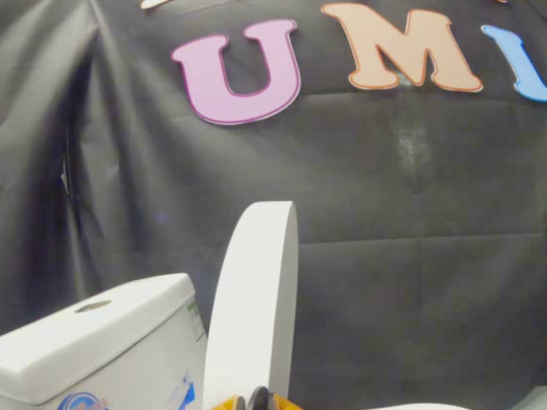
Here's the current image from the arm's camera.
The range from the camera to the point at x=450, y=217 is 67.8 cm.
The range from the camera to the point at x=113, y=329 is 25.2 cm.
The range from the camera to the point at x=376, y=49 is 69.1 cm.
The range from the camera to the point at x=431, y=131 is 68.9 cm.
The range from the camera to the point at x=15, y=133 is 52.2 cm.
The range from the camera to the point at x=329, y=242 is 72.8 cm.
